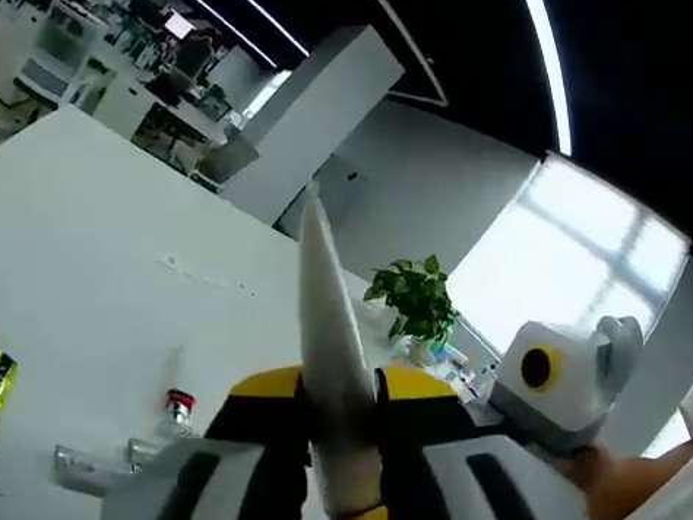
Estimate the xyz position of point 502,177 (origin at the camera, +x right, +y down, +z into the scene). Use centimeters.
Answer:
(147.3, -74.8, 257.2)

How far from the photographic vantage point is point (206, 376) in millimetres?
418

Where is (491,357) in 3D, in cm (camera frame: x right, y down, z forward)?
(111.0, 77.1, 211.3)

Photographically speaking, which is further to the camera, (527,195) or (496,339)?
(527,195)

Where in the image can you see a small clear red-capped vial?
[176,406]

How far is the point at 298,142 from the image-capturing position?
2844mm

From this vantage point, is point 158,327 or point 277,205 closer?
point 158,327

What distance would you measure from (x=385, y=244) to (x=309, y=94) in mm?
1645

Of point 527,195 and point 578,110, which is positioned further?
point 527,195

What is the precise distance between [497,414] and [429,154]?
3.293 meters

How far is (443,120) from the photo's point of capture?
3.167 m

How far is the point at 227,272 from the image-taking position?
0.734 meters

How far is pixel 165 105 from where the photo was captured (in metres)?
1.748

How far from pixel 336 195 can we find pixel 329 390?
359.9cm

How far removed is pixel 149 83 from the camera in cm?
169.0

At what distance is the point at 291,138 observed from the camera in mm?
2781

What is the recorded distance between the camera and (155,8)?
2829 millimetres

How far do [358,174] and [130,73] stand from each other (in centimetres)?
268.8
